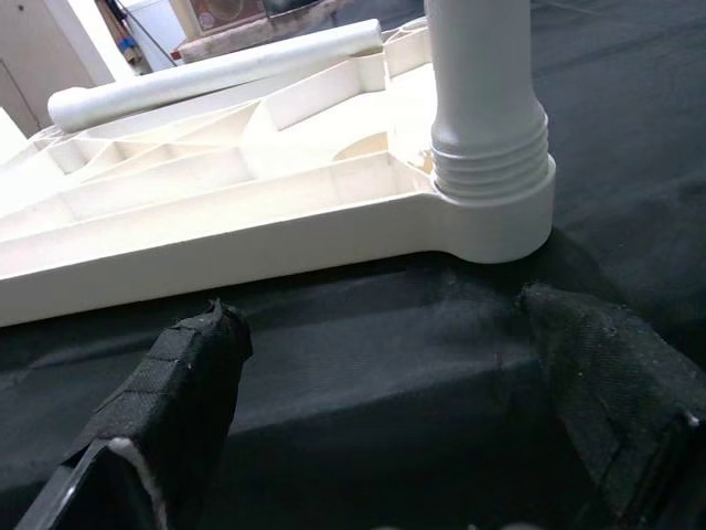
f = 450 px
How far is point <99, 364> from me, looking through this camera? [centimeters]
19.3 cm

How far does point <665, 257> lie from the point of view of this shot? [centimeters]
15.0 cm

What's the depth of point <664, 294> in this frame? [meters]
0.140 m

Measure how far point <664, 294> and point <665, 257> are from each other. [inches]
0.7 in

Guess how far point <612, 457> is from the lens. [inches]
2.8 in

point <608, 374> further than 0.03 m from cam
yes

